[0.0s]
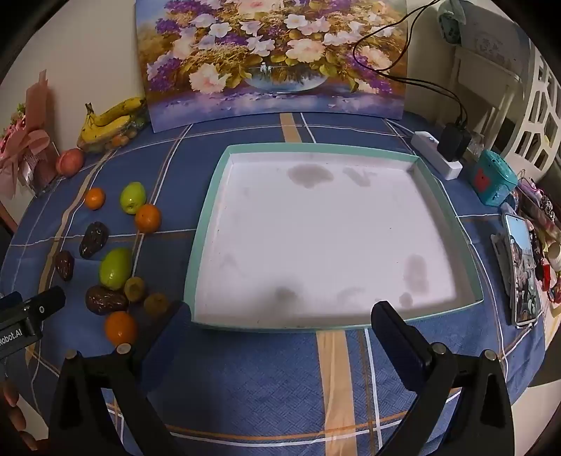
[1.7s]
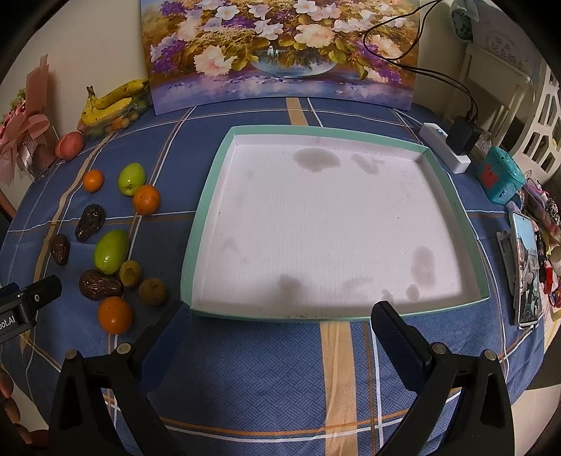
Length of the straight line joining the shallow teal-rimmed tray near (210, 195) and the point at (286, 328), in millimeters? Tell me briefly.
Somewhere around 142 millimeters.
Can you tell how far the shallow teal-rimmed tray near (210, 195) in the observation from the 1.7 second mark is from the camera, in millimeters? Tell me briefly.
Around 201 millimeters.
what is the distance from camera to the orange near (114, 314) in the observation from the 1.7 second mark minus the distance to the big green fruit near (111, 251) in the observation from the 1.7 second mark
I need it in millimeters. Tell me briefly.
About -29 millimeters.
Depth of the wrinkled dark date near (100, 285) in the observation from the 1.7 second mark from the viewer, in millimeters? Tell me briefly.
154 millimeters.
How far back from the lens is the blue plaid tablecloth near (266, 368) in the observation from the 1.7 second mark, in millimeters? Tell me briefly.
Its depth is about 146 millimeters.
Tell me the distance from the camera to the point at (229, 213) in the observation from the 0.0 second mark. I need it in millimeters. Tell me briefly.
Close to 241 millimeters.
